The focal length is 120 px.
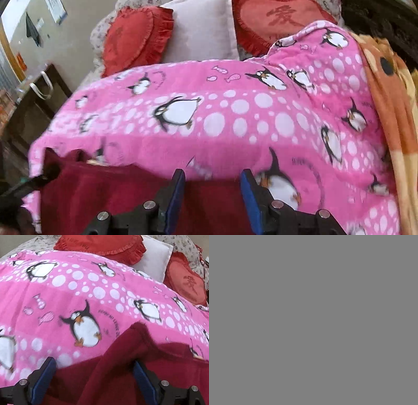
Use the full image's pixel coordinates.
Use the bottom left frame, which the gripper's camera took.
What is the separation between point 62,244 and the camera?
0.444 metres

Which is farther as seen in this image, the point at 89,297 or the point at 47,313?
the point at 89,297

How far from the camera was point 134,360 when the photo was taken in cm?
10.8

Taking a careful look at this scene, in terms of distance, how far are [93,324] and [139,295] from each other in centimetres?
11.8

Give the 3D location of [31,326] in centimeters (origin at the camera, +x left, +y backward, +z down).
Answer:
(8.4, -11.5, 0.5)

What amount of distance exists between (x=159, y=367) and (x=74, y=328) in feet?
0.361

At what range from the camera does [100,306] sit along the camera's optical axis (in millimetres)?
152

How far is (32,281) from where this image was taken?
14.0cm

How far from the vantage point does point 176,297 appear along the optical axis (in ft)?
0.814

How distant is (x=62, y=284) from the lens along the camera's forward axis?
0.496 feet

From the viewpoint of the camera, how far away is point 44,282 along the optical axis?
0.144 meters

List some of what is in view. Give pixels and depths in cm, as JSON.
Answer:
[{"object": "dark red garment", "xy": [113, 386], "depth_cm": 9.7}, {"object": "pink blanket", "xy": [61, 298], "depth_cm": 14.1}, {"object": "white pillow", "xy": [155, 257], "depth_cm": 49.3}]

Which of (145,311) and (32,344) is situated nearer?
(32,344)

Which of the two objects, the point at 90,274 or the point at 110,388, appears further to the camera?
the point at 90,274

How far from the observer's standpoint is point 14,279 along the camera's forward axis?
13.7cm

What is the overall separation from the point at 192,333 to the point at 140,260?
42.0 cm

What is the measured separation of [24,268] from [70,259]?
0.086 meters

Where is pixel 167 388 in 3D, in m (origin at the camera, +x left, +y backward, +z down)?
(-0.047, -0.064, 0.047)
